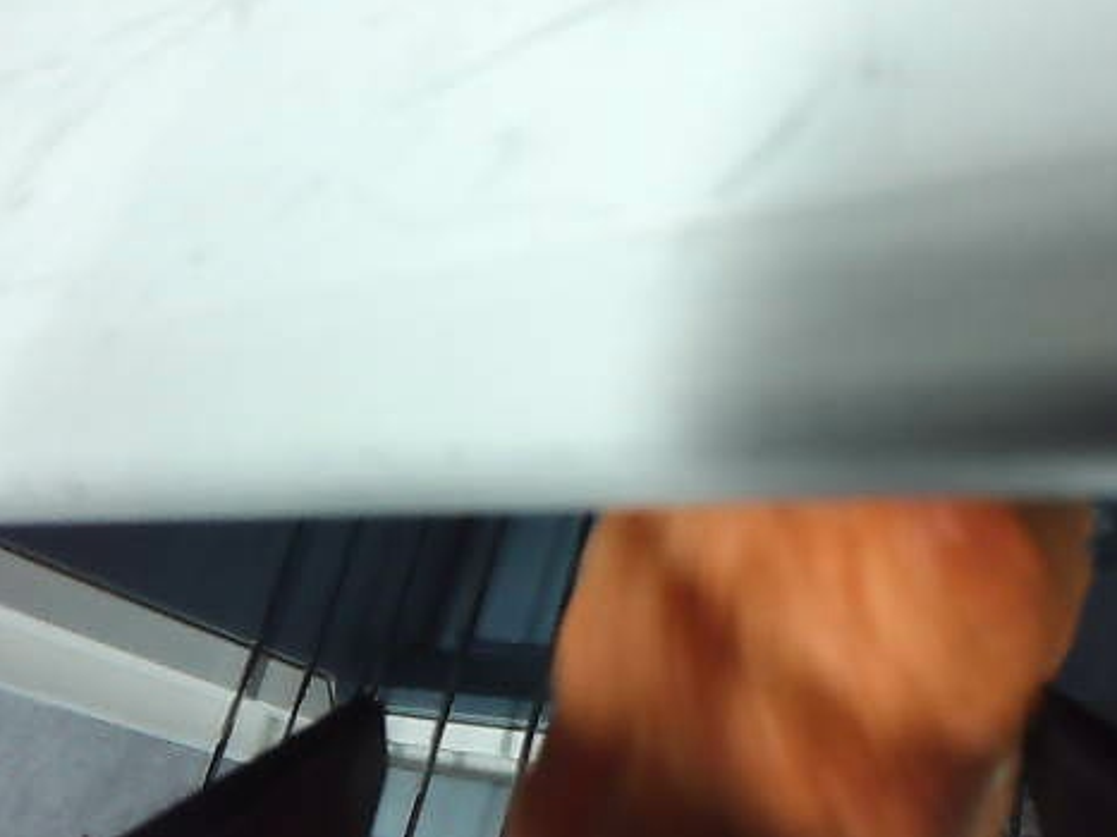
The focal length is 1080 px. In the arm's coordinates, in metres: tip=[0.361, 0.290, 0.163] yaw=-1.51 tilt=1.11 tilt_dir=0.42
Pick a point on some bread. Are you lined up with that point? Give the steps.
Bread: pixel (792, 761)
Where the gripper would land if lowered straight down: (712, 726)
Gap right in the image: about 0.020 m
Gap up in the image: about -0.014 m
Image right, in the arm's axes = (cos(yaw), sin(yaw)) = (cos(-1.51), sin(-1.51)) = (0.061, -0.998)
Image up, in the arm's axes = (-sin(yaw), cos(yaw)) = (0.998, 0.061)
Move = gap right * image right + gap up * image up = 0.020 * (0.061, -0.998) + (-0.014) * (0.998, 0.061) = (-0.013, -0.021) m
Goal = tip + move = (0.361, 0.290) + (-0.013, -0.021) = (0.348, 0.269) m
Length of the move = sqrt((-0.013)^2 + (-0.021)^2) = 0.025 m
Lined up (within 0.02 m)? 0.025 >= 0.02, so no
